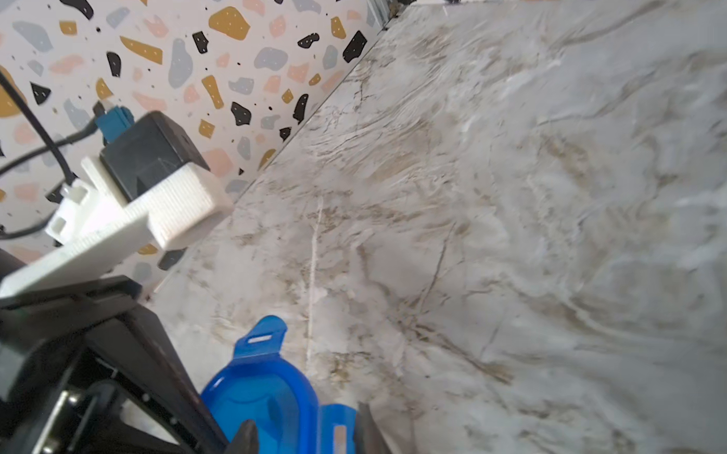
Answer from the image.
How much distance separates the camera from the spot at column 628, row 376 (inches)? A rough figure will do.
about 9 in
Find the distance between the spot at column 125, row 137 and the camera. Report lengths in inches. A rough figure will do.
about 5 in
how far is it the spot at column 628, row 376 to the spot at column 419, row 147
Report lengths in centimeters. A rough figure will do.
about 27 cm
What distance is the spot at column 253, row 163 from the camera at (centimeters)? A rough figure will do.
about 63 cm
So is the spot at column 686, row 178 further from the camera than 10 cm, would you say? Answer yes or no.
yes
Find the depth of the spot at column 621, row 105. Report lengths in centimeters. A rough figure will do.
about 35 cm
